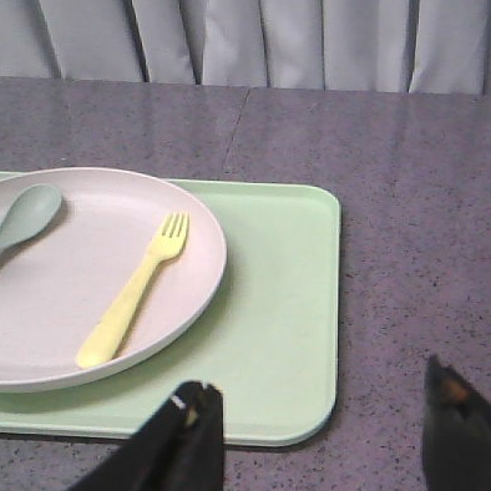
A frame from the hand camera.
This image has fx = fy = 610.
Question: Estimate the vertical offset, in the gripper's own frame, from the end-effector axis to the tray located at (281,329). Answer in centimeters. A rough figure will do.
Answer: Shift 12 cm down.

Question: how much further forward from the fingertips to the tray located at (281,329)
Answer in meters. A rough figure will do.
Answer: Around 0.27 m to go.

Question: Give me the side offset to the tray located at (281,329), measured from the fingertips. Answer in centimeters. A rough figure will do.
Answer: Looks like 2 cm to the left.

